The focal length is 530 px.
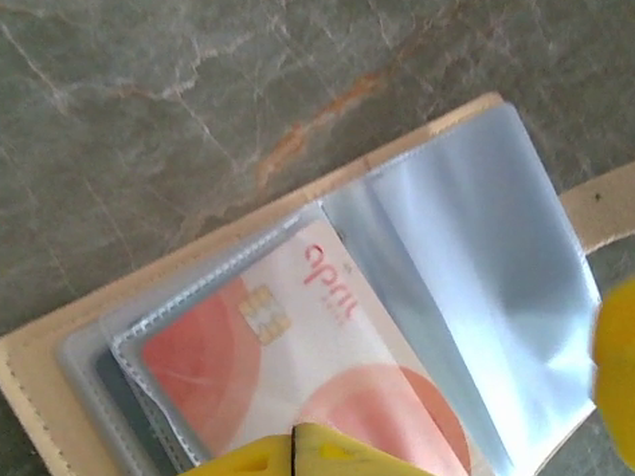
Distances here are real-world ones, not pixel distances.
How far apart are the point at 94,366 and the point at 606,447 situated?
0.160m

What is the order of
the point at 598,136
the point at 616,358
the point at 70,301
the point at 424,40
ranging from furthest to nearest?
the point at 598,136 → the point at 424,40 → the point at 70,301 → the point at 616,358

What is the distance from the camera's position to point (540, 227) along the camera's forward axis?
161 millimetres

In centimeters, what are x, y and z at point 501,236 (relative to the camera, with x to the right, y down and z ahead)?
(5.4, 0.0, 15.7)

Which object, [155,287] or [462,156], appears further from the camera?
[462,156]

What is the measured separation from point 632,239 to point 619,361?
5.41 inches

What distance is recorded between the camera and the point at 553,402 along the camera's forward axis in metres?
0.157

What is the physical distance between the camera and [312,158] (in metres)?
0.144

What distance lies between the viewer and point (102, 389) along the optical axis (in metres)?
0.101

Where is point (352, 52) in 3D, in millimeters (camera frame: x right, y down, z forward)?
(10, -54, 158)

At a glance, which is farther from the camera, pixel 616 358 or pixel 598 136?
pixel 598 136

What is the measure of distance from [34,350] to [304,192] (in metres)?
0.074

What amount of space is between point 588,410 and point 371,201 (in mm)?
95

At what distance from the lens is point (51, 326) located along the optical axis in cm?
10.5

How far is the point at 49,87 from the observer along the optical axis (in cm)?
11.7

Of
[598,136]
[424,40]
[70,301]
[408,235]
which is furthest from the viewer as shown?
[598,136]

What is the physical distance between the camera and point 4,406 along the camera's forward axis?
100mm

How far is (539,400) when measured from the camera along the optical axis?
6.07 inches

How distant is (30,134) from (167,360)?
5.8cm

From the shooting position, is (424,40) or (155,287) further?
(424,40)

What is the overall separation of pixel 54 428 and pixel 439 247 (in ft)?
0.344

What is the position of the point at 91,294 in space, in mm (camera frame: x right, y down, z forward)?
(-49, 12, 112)

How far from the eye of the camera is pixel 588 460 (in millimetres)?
167
